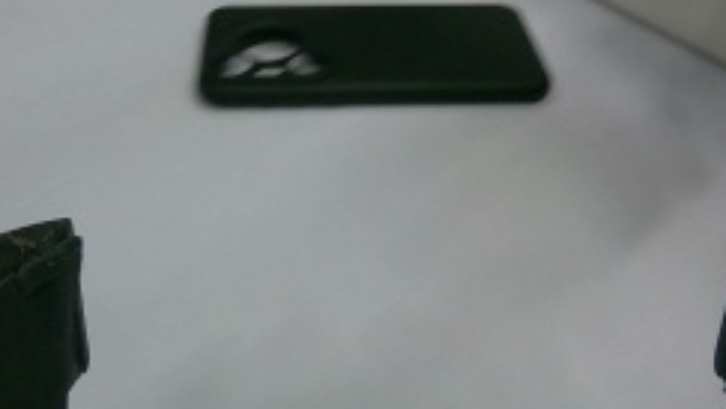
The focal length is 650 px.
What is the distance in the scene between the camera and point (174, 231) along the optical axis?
9.48 inches

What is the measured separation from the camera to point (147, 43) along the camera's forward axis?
0.328 meters

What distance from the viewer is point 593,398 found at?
0.664ft

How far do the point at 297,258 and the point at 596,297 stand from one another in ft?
0.351

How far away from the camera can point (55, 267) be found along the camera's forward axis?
0.254ft

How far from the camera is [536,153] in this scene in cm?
28.3

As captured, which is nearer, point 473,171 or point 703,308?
point 703,308

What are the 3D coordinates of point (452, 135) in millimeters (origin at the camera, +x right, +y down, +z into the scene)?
(39, -30, 288)

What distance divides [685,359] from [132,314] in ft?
0.602

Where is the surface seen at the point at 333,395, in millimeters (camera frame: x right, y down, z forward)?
(-9, 59, 198)

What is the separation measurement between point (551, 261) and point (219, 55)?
0.580 ft

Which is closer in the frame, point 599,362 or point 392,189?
point 599,362

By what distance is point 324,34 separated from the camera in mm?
321

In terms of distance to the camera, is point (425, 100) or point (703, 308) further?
point (425, 100)

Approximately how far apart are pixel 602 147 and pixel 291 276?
0.151 metres

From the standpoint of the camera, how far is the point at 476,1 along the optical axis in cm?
37.2

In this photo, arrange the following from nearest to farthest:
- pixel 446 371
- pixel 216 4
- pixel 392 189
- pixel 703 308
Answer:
pixel 446 371, pixel 703 308, pixel 392 189, pixel 216 4

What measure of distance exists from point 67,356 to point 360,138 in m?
0.211

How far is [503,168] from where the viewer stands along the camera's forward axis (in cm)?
27.4

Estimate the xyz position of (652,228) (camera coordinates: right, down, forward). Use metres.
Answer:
(0.112, 0.009, 0.255)

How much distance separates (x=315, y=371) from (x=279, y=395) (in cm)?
1.4

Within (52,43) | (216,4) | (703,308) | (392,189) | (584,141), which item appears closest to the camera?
(703,308)

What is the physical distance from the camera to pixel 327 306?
8.70 inches
